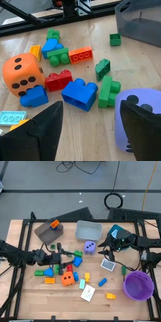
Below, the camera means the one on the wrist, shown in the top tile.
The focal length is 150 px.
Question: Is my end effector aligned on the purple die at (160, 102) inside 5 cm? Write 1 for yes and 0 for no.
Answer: 0

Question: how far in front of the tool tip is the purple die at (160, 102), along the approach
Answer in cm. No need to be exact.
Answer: ~8 cm

